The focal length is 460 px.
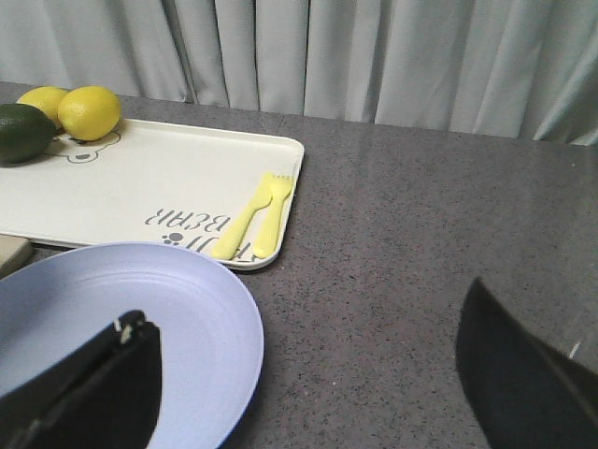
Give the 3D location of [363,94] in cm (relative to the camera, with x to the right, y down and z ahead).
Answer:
(10.1, -17.6, 68.5)

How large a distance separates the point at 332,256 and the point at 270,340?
0.117 metres

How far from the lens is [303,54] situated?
665mm

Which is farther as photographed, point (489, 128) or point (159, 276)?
point (489, 128)

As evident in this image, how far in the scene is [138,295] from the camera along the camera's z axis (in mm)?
391

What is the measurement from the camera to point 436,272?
44.3cm

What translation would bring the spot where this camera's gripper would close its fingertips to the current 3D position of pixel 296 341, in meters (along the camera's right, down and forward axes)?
(-0.002, 0.070, 0.251)

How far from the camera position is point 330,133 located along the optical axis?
0.678m

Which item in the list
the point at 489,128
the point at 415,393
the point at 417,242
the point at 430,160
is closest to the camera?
the point at 415,393

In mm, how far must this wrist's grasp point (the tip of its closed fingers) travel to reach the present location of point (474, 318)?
40

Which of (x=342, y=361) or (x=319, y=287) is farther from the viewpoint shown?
(x=319, y=287)

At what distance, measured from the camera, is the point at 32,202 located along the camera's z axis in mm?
493

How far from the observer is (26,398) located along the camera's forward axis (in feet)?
0.250

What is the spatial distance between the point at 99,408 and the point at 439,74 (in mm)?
665

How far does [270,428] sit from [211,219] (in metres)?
0.236

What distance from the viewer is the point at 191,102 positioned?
740 millimetres

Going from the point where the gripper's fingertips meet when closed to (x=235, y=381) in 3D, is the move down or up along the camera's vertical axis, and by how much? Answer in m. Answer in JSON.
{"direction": "down", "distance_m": 0.083}

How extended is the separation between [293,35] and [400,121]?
0.670ft

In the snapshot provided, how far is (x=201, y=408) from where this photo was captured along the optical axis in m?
0.314

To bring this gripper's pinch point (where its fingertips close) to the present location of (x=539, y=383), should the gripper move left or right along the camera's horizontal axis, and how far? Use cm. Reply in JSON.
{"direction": "right", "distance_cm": 3.9}

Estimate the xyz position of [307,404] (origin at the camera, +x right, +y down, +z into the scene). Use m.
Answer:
(0.008, 0.134, 0.325)

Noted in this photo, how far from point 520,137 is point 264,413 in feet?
1.912

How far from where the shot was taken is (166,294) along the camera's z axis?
39.1 centimetres

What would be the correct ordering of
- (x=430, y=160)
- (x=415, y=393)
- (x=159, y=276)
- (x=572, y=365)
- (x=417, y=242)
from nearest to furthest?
(x=572, y=365)
(x=415, y=393)
(x=159, y=276)
(x=417, y=242)
(x=430, y=160)

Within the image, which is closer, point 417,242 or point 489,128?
point 417,242

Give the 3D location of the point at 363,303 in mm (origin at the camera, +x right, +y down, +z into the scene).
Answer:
(60, 79, 404)

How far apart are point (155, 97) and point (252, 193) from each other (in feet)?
1.063
